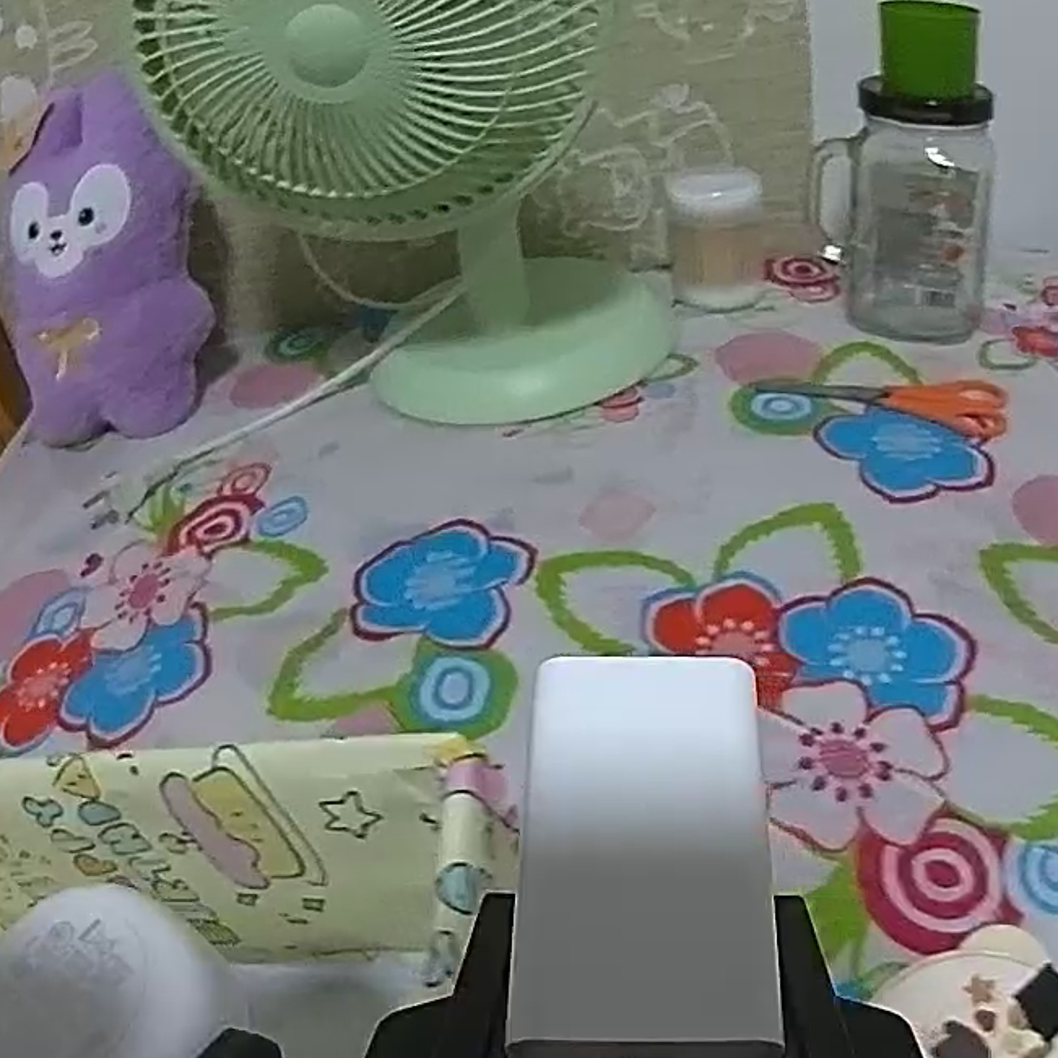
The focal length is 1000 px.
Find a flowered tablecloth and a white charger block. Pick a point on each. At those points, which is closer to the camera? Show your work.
Flowered tablecloth: at (975, 603), depth ≈ 37.0 cm
White charger block: at (646, 863), depth ≈ 9.8 cm
Compare the depths: 9.8 < 37.0
Closer: white charger block
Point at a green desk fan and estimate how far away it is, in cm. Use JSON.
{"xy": [390, 99], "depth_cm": 33.6}
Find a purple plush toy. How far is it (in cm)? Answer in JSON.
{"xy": [98, 278], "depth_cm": 46.9}
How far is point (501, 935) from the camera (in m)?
0.11
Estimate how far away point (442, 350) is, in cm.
50.9
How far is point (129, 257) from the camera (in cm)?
47.3
